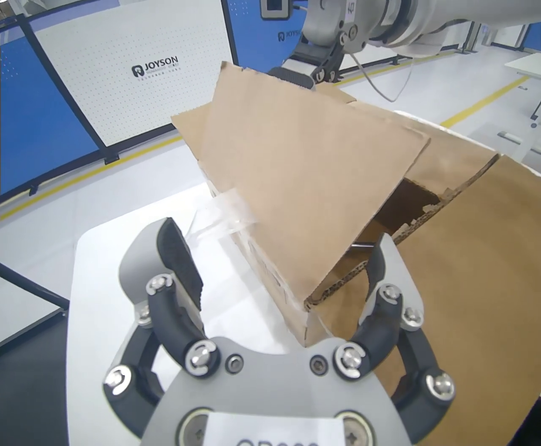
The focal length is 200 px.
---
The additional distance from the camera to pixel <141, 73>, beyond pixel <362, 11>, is 147 centimeters.
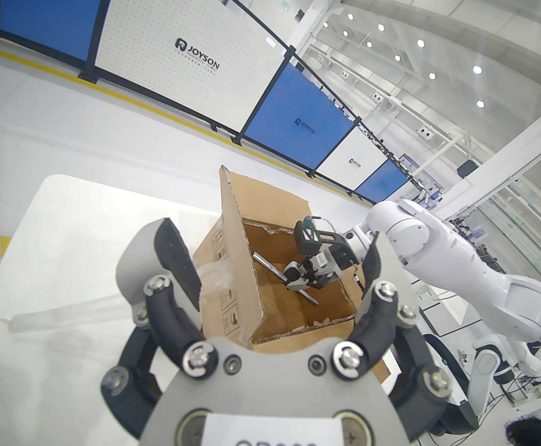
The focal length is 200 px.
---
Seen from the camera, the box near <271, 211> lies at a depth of 49 centimeters.
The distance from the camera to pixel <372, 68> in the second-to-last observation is 282 centimeters.
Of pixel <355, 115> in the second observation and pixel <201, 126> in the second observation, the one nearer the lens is pixel <201, 126> in the second observation.
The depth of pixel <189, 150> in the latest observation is 183 centimeters.
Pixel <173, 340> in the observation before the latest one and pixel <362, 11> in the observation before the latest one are 25 centimeters apart.
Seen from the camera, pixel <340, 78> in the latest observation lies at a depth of 652 centimeters.
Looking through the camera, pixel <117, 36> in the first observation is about 140 centimeters away.
